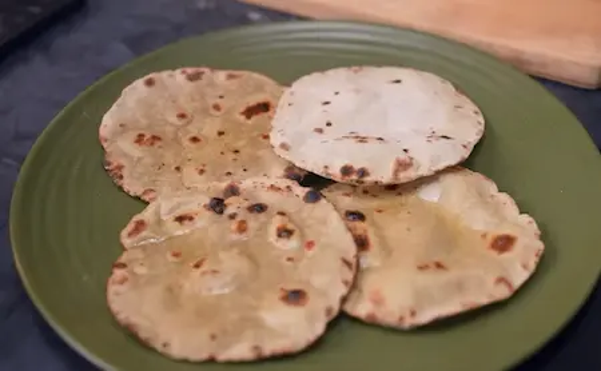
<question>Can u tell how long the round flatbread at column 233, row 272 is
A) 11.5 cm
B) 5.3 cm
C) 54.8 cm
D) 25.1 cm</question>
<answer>A</answer>
